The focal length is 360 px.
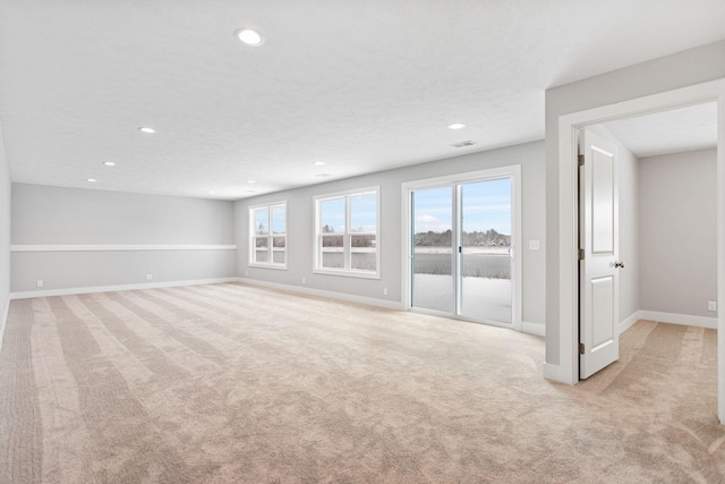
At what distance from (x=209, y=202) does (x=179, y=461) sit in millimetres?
9380

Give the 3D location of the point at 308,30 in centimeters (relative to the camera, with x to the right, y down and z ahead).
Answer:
(-33, -130, 219)

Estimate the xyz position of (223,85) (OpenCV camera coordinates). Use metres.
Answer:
(-1.16, -1.30, 2.98)

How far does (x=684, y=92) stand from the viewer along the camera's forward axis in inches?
96.0

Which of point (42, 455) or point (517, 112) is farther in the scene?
point (517, 112)

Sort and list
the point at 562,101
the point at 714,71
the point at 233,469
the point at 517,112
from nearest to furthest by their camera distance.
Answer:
1. the point at 233,469
2. the point at 714,71
3. the point at 562,101
4. the point at 517,112

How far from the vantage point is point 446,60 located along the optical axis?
8.42 feet

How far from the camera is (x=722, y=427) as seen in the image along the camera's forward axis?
229 cm

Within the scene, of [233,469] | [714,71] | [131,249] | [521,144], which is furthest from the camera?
[131,249]

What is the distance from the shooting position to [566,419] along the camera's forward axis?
2387mm

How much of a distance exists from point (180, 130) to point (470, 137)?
11.4 ft

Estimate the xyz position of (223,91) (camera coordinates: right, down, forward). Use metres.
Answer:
(-1.20, -1.30, 3.09)

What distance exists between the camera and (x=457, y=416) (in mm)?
2418

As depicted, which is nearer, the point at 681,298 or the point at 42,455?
the point at 42,455

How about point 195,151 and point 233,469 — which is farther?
point 195,151

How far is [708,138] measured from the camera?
449 centimetres

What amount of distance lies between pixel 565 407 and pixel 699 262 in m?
4.22

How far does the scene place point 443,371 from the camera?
10.7 feet

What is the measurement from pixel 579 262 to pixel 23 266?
1008 cm

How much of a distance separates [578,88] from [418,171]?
3.14 m

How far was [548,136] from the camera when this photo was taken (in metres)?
3.11

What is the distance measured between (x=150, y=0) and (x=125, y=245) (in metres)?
8.54

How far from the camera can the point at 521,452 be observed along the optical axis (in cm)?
201
